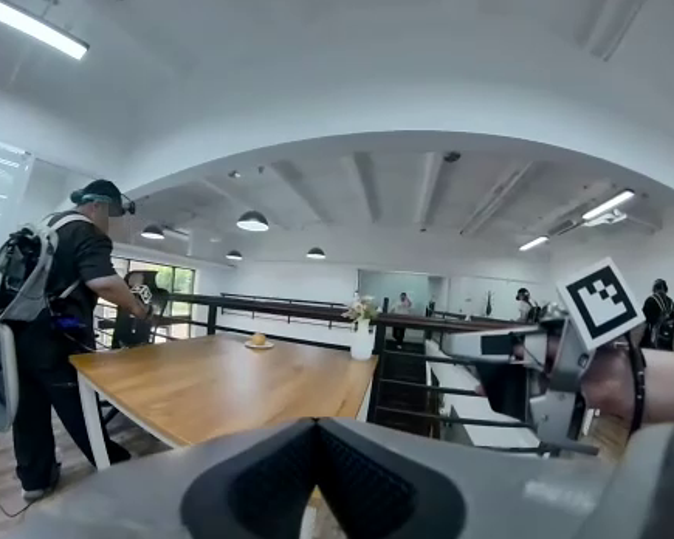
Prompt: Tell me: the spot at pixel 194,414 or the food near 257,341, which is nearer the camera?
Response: It looks like the spot at pixel 194,414 is nearer.

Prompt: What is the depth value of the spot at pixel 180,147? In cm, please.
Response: Depth: 200.3 centimeters.

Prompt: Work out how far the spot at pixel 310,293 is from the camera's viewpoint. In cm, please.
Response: Maybe 765.3 centimeters.

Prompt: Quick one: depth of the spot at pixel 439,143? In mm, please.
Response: Depth: 1469 millimeters.

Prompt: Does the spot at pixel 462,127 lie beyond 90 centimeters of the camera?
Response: yes

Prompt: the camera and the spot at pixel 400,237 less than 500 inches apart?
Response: yes

